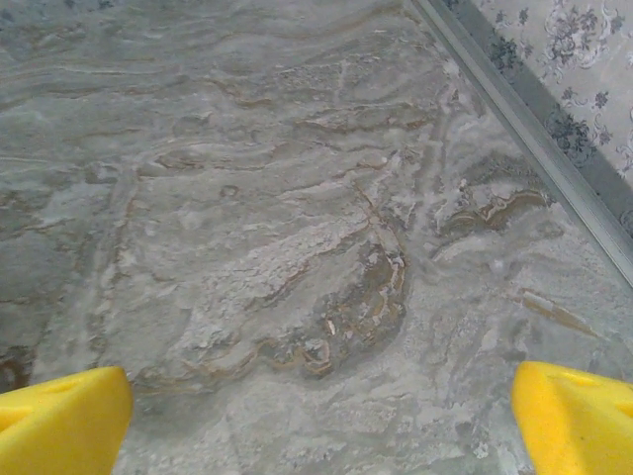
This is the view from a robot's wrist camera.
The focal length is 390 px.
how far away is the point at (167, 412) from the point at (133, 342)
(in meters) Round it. about 0.05 meters
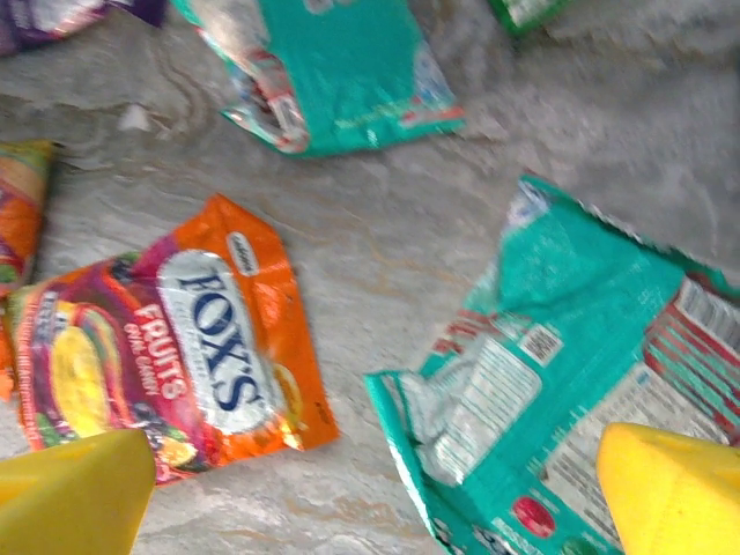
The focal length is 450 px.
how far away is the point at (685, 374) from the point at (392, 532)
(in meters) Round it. about 0.14 meters
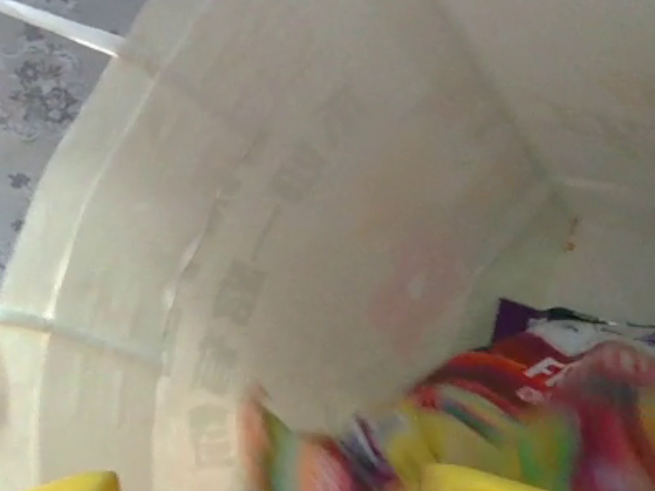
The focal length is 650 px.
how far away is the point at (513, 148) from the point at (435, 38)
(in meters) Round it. about 0.08 meters
